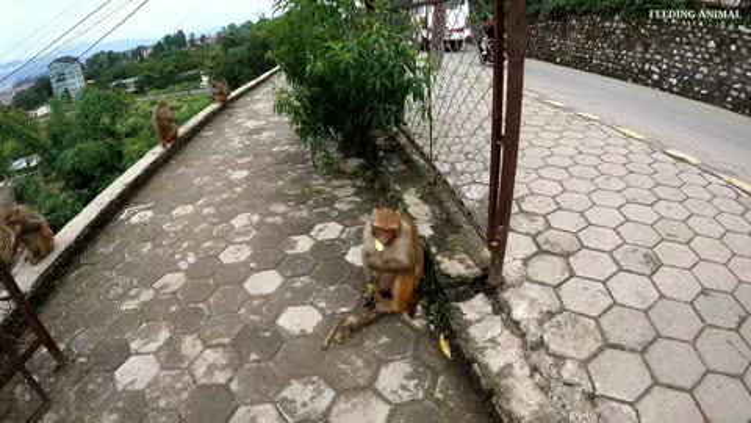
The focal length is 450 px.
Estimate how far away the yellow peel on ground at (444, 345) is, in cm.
277.1
